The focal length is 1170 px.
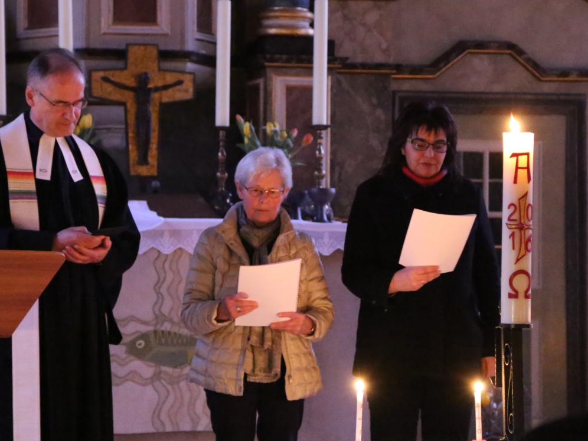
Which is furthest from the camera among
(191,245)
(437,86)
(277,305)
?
(437,86)

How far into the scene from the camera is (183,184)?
22.5 ft

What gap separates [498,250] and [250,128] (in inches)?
124

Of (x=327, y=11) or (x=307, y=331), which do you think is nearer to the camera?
(x=307, y=331)

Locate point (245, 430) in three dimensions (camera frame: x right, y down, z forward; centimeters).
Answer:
(-16, 70, 391)

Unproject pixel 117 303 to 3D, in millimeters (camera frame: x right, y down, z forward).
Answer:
(-799, 374, 5284)

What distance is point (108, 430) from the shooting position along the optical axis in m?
3.86

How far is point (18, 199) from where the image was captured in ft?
12.7

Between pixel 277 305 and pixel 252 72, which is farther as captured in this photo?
pixel 252 72

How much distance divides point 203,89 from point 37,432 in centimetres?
323

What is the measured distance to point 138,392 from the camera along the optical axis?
5.29 meters

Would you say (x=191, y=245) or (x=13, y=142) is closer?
(x=13, y=142)

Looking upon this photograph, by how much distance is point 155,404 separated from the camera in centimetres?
531

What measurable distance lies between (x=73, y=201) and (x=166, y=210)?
2242 mm

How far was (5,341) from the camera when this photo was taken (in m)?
3.79

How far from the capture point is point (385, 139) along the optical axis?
7101mm

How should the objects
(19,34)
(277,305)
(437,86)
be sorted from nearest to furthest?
(277,305)
(19,34)
(437,86)

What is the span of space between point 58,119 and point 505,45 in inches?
181

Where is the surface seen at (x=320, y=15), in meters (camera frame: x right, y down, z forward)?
(0.13, -1.01, 5.74)

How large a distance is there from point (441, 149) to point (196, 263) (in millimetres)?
922

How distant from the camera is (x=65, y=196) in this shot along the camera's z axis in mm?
3945

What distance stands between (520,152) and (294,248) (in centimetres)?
152

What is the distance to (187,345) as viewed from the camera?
5352 millimetres
